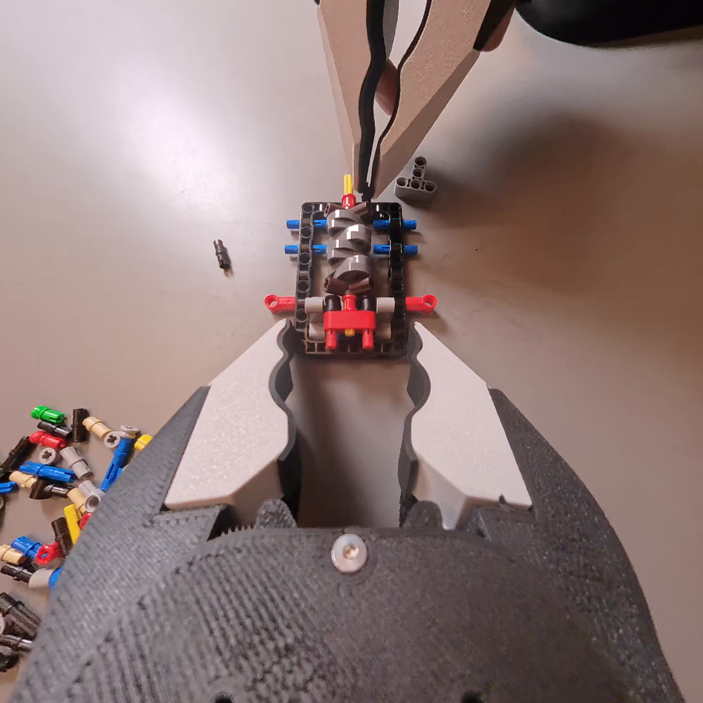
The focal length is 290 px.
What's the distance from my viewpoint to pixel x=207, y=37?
Approximately 20.5 cm.
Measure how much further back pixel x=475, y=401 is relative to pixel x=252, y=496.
Approximately 2.3 cm.
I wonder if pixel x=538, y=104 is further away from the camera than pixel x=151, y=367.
Yes.
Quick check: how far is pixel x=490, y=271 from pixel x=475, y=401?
Approximately 10.5 cm.
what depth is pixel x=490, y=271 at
Approximately 16.4 cm.
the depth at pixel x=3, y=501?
Approximately 13.7 cm.
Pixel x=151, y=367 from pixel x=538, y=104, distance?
Approximately 28.2 cm.
